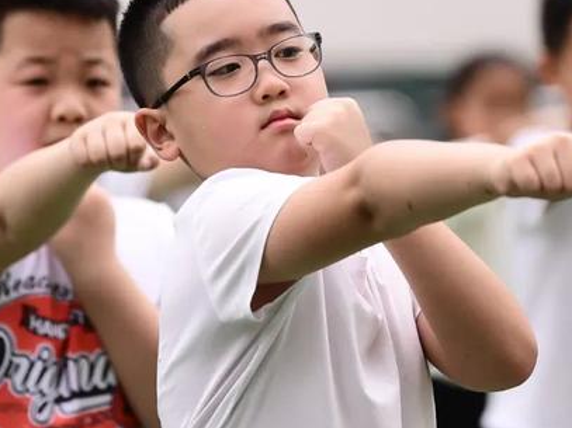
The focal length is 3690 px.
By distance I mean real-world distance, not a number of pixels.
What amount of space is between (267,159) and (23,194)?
0.73m

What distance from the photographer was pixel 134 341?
5.43 meters

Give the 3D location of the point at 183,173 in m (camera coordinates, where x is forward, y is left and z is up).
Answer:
(6.87, 0.19, 0.08)

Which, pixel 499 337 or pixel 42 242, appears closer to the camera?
pixel 499 337

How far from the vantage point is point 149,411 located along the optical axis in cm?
551

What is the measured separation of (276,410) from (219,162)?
0.35 m

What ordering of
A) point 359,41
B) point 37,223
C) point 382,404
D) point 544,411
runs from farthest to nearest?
1. point 359,41
2. point 544,411
3. point 37,223
4. point 382,404

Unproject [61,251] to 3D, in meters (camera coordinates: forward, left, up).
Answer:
(5.51, 0.34, -0.06)

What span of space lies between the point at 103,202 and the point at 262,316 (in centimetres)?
136

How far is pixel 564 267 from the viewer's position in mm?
8493

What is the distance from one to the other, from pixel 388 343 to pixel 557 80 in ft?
14.8

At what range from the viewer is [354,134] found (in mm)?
4063

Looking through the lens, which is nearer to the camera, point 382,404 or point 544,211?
point 382,404

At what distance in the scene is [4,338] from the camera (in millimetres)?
5529

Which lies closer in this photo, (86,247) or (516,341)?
(516,341)

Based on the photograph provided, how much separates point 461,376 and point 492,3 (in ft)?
41.1

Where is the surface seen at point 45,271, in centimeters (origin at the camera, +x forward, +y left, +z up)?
(563, 37, -9)

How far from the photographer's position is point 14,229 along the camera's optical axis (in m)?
5.16

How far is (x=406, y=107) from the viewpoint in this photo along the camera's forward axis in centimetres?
1674

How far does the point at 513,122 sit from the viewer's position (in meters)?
12.2

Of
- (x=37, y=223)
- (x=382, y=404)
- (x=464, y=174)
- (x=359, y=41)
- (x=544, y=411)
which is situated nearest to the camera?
(x=464, y=174)

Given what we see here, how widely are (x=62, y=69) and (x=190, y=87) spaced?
43.6 inches

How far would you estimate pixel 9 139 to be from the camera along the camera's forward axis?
5629mm
